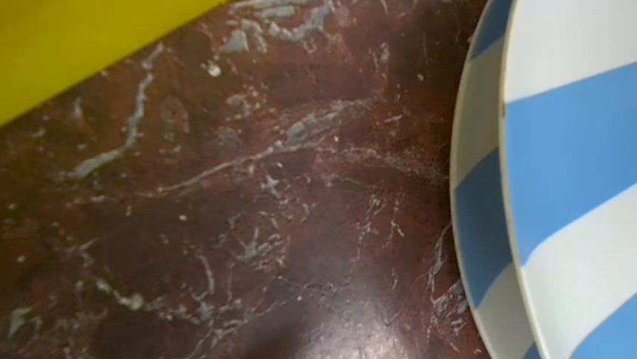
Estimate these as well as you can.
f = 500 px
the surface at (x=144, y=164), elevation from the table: 0.0 centimeters.
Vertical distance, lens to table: 14.1 centimeters.
